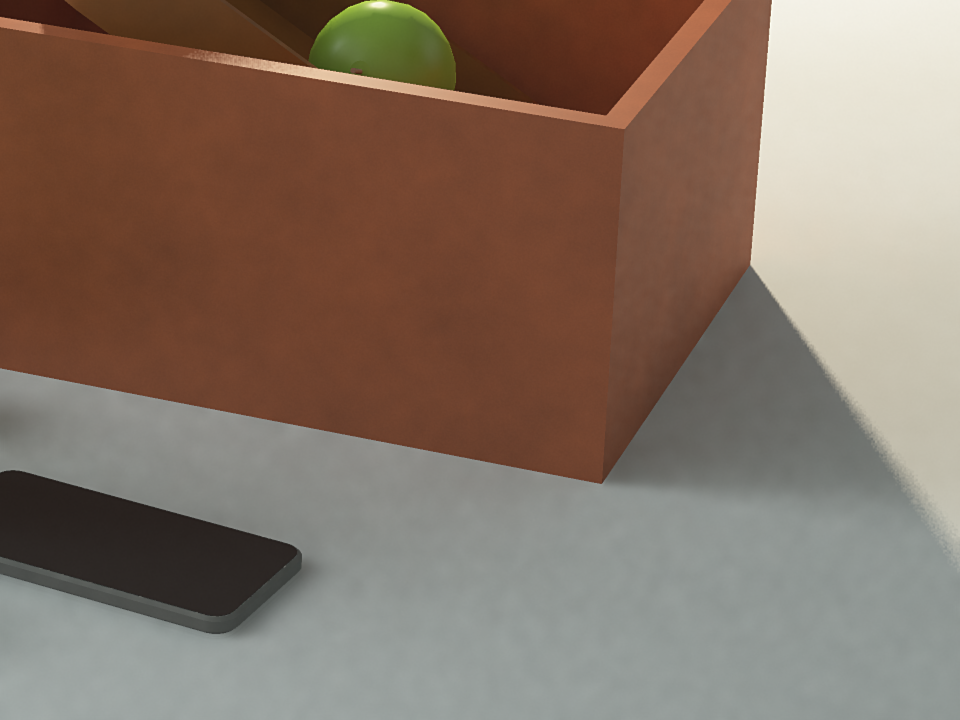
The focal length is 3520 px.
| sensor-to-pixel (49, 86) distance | 5 feet |
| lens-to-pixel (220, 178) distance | 5 feet |
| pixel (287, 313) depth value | 5 feet |
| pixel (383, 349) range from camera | 5 feet |
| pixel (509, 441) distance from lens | 5 feet |
